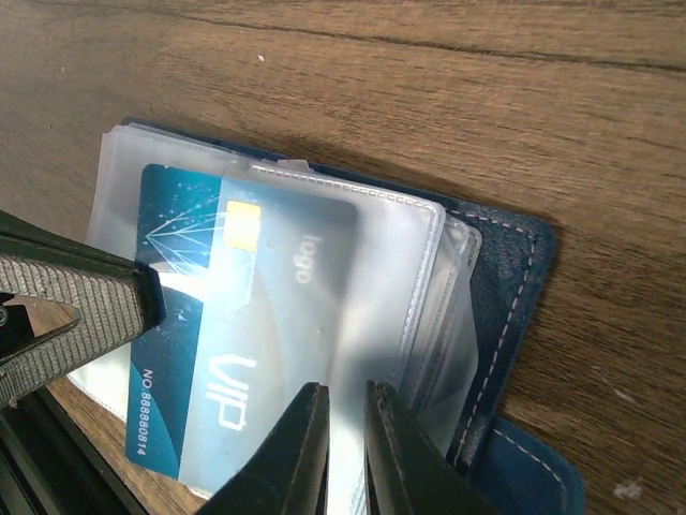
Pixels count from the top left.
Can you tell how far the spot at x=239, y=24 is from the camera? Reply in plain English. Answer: That's 5.3 inches.
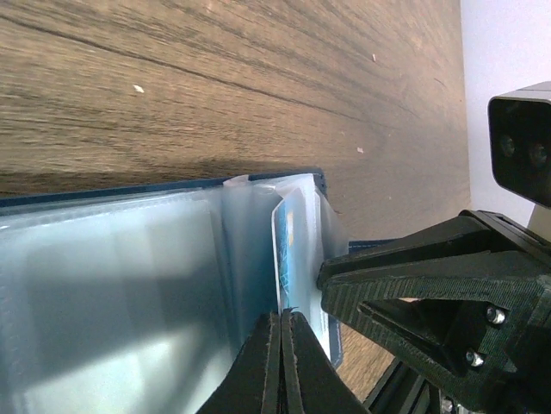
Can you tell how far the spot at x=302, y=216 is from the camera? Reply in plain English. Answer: That's 5.2 inches.
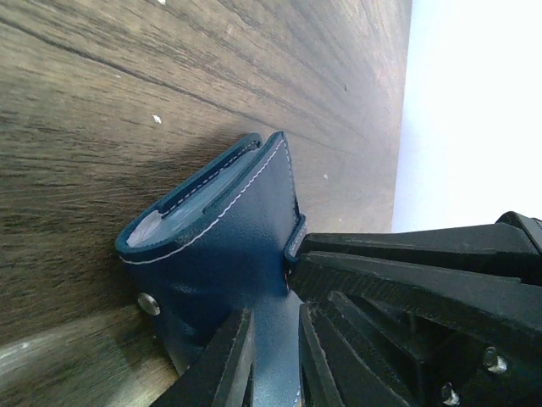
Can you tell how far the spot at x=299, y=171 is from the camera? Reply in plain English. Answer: That's 7.1 inches.
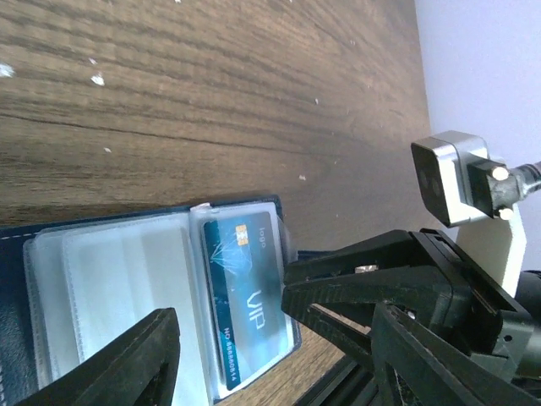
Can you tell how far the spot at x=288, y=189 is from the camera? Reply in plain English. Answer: That's 9.7 inches.
